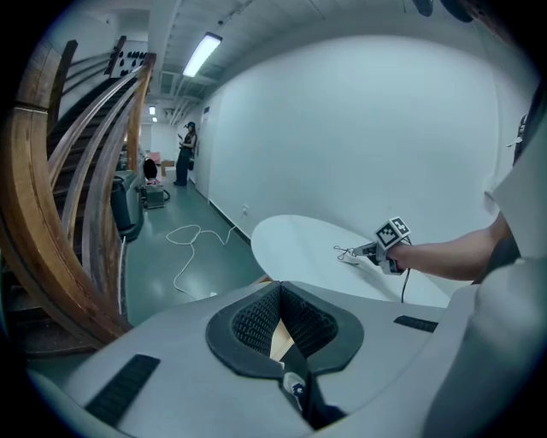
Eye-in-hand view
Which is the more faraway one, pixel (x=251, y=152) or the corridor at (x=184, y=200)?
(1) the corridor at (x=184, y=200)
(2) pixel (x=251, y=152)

(1) the corridor at (x=184, y=200)

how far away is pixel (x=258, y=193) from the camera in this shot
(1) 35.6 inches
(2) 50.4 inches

(2) 50.4 inches

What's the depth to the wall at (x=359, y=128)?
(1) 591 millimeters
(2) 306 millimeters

(1) 591 millimeters

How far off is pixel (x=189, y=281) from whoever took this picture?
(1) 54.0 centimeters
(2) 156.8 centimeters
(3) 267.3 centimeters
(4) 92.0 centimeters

(4) 92.0 centimeters

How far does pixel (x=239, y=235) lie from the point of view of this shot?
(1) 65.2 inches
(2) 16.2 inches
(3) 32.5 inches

(1) 65.2 inches

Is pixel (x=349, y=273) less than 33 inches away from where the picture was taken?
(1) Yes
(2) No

(1) Yes

